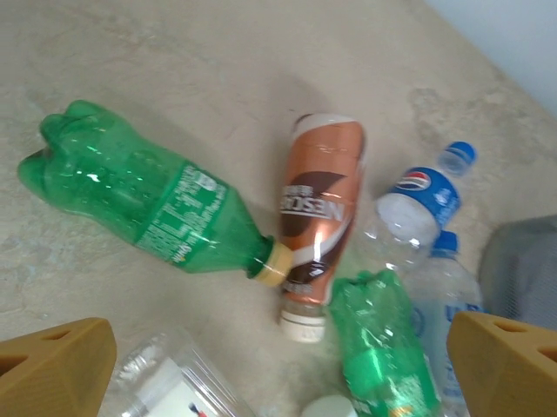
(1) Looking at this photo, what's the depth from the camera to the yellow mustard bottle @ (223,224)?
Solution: I can't spot any yellow mustard bottle.
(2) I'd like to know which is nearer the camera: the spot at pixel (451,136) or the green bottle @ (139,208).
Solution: the green bottle @ (139,208)
